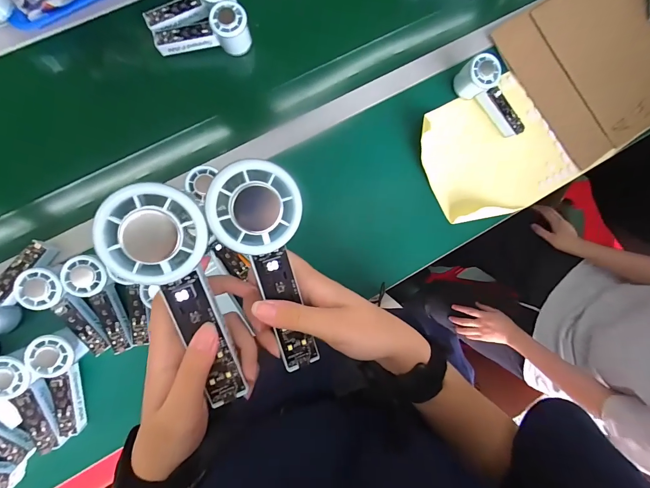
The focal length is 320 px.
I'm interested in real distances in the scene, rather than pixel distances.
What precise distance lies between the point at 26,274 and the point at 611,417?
3.324 feet

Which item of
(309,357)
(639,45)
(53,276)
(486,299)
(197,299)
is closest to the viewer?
(197,299)

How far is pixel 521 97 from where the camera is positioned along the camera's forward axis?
60.0 cm

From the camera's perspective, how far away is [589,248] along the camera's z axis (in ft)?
3.424

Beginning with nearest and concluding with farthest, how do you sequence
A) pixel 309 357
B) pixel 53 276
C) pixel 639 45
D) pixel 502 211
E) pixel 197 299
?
pixel 197 299, pixel 309 357, pixel 53 276, pixel 502 211, pixel 639 45

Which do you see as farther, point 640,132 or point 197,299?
point 640,132

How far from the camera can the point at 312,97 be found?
75.8 centimetres

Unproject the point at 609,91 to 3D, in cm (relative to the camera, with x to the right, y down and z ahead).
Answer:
(58.6, -31.4, 65.1)

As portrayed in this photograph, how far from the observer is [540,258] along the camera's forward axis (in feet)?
2.628

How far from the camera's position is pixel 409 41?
0.684 meters

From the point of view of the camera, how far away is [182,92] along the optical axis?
2.337ft

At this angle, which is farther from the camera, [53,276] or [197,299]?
[53,276]

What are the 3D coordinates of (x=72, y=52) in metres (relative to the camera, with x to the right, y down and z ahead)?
(-0.455, -0.344, 0.577)

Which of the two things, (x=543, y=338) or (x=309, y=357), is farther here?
(x=543, y=338)

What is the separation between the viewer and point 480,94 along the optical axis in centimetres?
56.2

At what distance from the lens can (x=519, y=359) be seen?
2.556ft

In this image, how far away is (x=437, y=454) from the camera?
0.246 m

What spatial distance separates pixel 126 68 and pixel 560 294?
3.516 ft

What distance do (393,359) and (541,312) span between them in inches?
28.29

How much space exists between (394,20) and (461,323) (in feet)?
2.366

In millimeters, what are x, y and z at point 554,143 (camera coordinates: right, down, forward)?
(431, -189, 596)

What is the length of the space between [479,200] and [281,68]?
510mm

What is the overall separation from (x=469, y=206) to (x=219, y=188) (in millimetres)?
501
